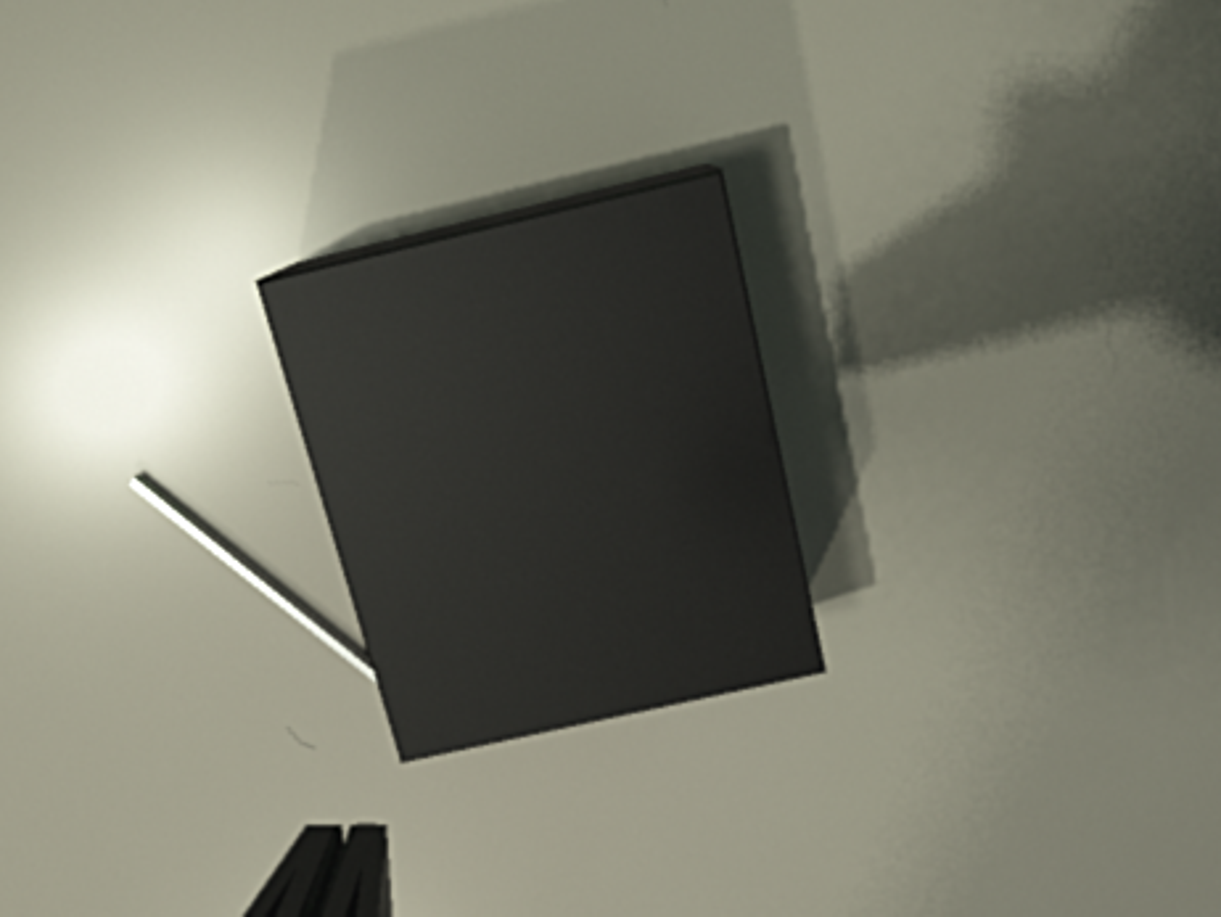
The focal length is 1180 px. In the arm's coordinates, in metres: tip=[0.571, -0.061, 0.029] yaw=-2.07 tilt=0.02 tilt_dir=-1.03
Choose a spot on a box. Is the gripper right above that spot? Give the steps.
Box: pixel (551, 463)
Going straight down, the gripper lands at: (472, 522)
Gap right in the image ≈ 0.013 m
Gap up in the image ≈ 0.011 m
Image right, in the arm's axes = (cos(yaw), sin(yaw)) = (cos(-2.07), sin(-2.07)) = (-0.479, -0.878)
Image up, in the arm's axes = (-sin(yaw), cos(yaw)) = (0.878, -0.479)
Move = gap right × image right + gap up × image up = 0.013 × (-0.479, -0.878) + 0.011 × (0.878, -0.479) = (0.003, -0.017) m
Target = tip + move = (0.571, -0.061) + (0.003, -0.017) = (0.574, -0.078) m
Distance to move = √(0.003² + (-0.017)²) = 0.017 m
Lined up (within 0.02 m)? 0.017 < 0.02, so yes
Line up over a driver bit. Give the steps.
Driver bit: pixel (252, 574)
Going straight down, the gripper lands at: (472, 522)
Gap right in the image ≈ -0.047 m
Gap up in the image ≈ -0.020 m
Image right, in the arm's axes = (cos(yaw), sin(yaw)) = (cos(-2.07), sin(-2.07)) = (-0.479, -0.878)
Image up, in the arm's axes = (-sin(yaw), cos(yaw)) = (0.878, -0.479)
Move = gap right × image right + gap up × image up = -0.047 × (-0.479, -0.878) + (-0.020) × (0.878, -0.479) = (0.005, 0.051) m
Target = tip + move = (0.571, -0.061) + (0.005, 0.051) = (0.576, -0.010) m
Distance to move = √(0.005² + 0.051²) = 0.051 m
Lined up before moving (within 0.02 m)? 0.051 ≥ 0.02, so no
